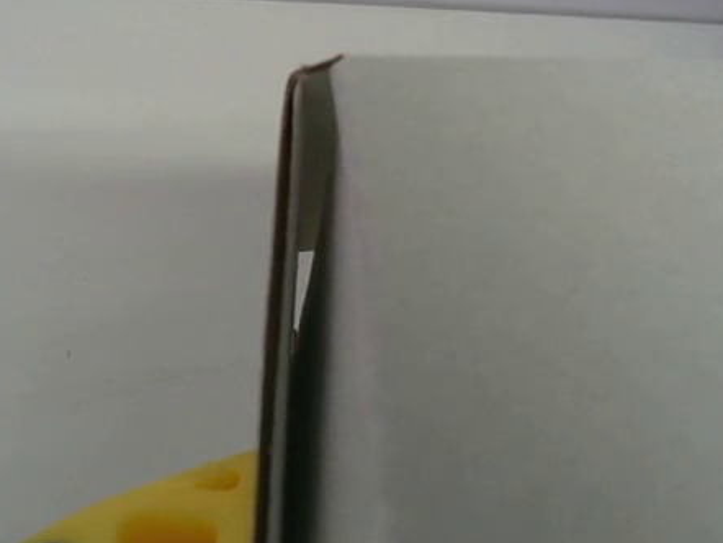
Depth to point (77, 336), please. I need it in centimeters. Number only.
25.6

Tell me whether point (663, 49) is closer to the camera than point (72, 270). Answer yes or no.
no

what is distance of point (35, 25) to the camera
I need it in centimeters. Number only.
36.0

